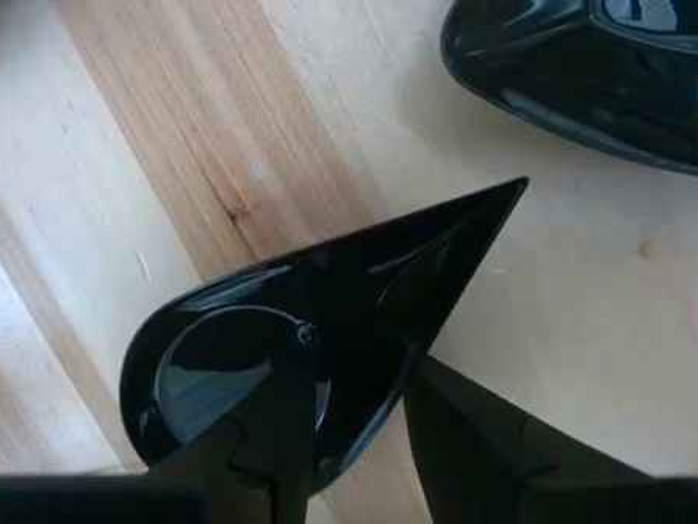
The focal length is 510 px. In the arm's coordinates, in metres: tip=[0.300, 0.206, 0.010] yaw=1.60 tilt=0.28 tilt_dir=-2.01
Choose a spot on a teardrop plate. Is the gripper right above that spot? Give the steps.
Teardrop plate: pixel (280, 360)
Going straight down, the gripper lands at: (360, 370)
Gap right in the picture ≈ -0.014 m
Gap up in the picture ≈ 0.006 m
Picture right, in the arm's axes = (cos(yaw), sin(yaw)) = (cos(1.60), sin(1.60)) = (-0.029, 1.000)
Picture up, in the arm's axes = (-sin(yaw), cos(yaw)) = (-1.000, -0.029)
Move = gap right * picture right + gap up * picture up = -0.014 * (-0.029, 1.000) + 0.006 * (-1.000, -0.029) = (-0.006, -0.014) m
Target = tip + move = (0.300, 0.206) + (-0.006, -0.014) = (0.294, 0.192) m
Length of the move = sqrt((-0.006)^2 + (-0.014)^2) = 0.015 m
Lined up (within 0.02 m)? 0.015 < 0.02, so yes
